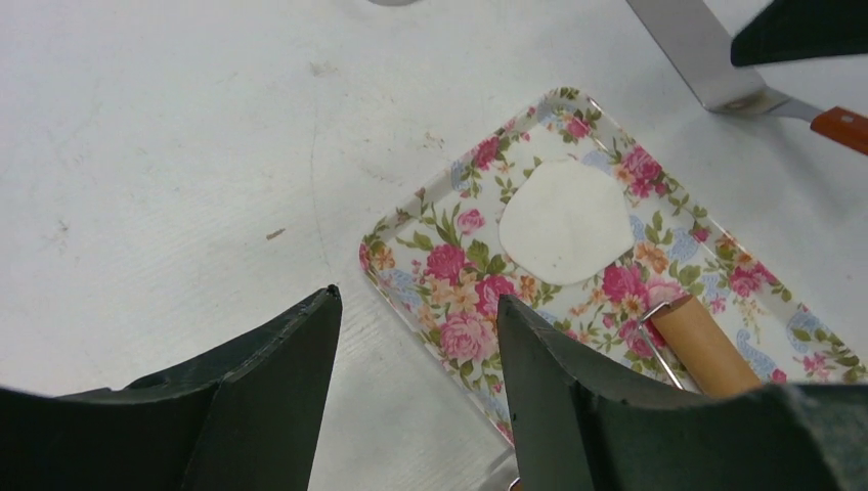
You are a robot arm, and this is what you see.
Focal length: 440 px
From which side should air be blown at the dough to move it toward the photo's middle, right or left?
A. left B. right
B
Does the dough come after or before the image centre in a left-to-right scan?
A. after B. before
A
